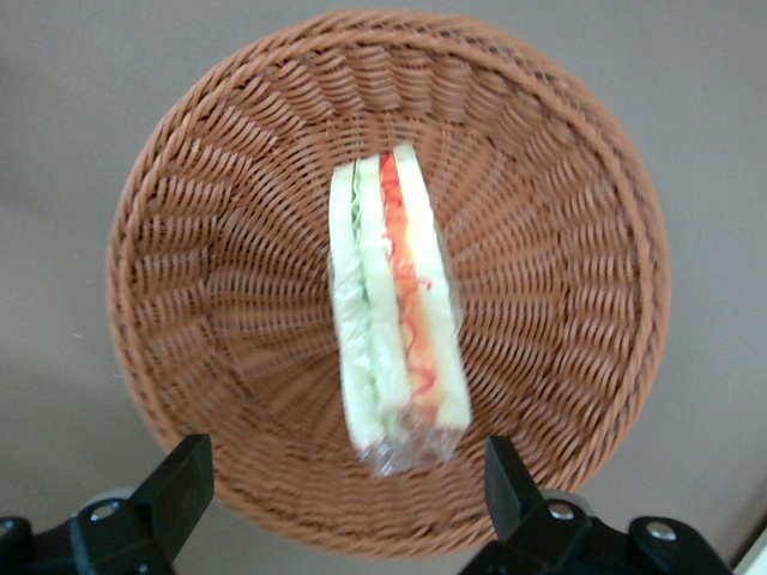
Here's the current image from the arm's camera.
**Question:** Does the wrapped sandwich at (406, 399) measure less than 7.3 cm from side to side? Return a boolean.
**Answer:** True

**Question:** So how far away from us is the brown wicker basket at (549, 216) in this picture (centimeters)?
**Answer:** 27.0

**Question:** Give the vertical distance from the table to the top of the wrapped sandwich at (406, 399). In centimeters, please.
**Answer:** 13.0

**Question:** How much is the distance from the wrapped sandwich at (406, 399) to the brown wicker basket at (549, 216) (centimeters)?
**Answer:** 15.5

